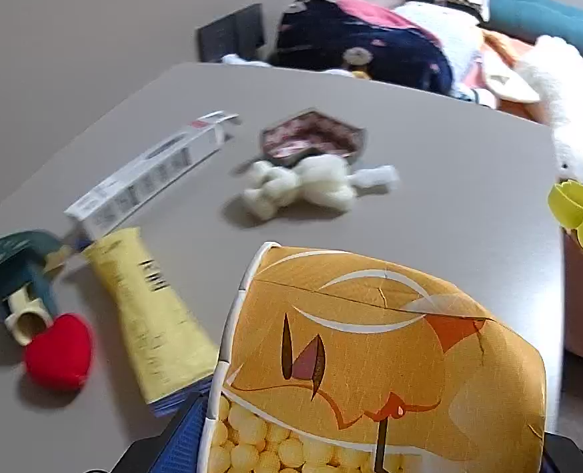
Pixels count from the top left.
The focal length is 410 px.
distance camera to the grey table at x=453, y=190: 30 centimetres
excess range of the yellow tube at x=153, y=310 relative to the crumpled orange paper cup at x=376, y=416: 12 centimetres
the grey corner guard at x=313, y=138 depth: 34 centimetres
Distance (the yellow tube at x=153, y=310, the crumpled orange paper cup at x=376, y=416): 15 centimetres
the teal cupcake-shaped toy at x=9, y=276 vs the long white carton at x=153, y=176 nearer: the teal cupcake-shaped toy
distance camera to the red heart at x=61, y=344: 20 centimetres
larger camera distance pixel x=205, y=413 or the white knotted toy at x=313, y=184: the white knotted toy at x=313, y=184
